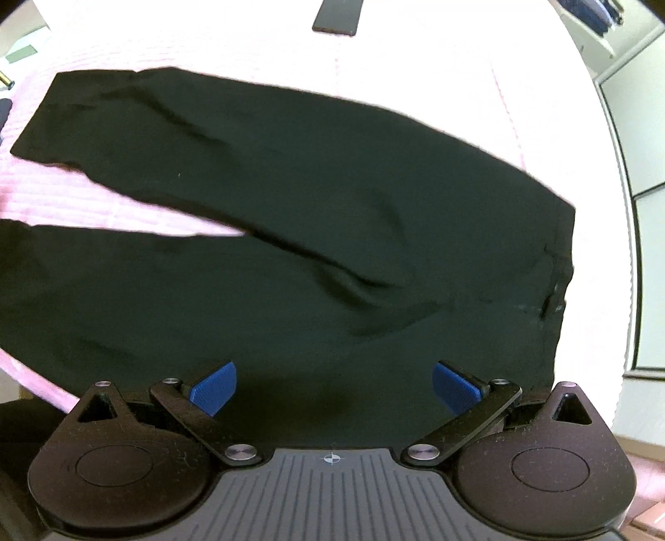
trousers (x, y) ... (315, 217)
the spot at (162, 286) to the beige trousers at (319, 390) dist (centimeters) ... Not in this picture.
